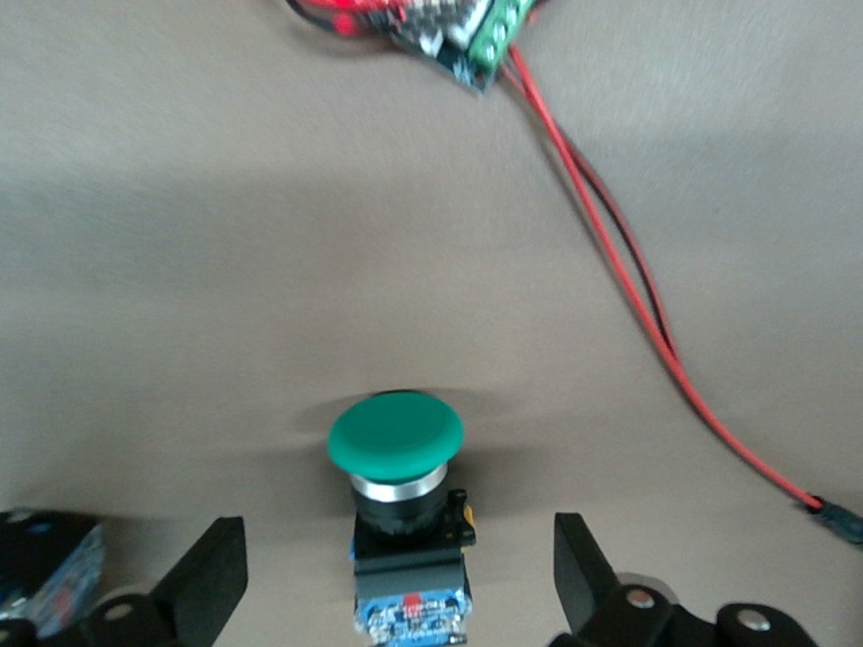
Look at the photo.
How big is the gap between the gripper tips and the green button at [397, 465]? 34 mm
